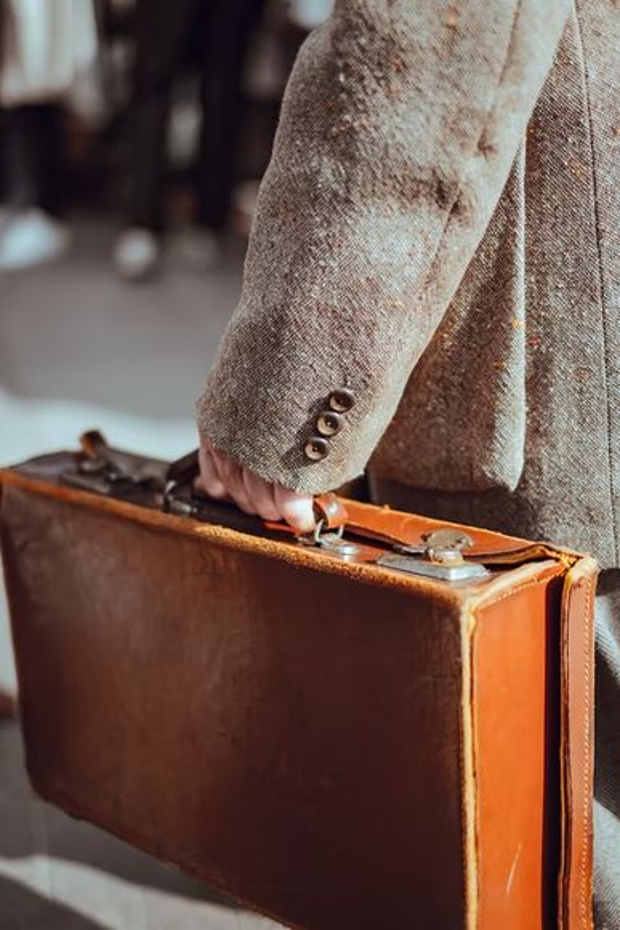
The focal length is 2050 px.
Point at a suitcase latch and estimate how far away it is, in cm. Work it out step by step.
Location: (436, 557)
Endpoints: (382, 556), (487, 570)
Apparent span = √((487 - 382)² + (570 - 556)²) = 106 px
True span ≈ 6.3 cm
Depth = focal length × true span / apparent span = 2050 × 6.3 / 106 = 121.8 cm
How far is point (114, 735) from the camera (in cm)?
145.2
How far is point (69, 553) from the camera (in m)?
1.435
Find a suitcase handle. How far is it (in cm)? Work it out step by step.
Location: (193, 469)
Endpoints: (167, 471), (346, 516)
Apparent span = √((346 - 167)² + (516 - 471)²) = 185 px
True span ≈ 11.5 cm
Depth = focal length × true span / apparent span = 2050 × 11.5 / 185 = 127.4 cm
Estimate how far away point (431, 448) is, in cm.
130.5
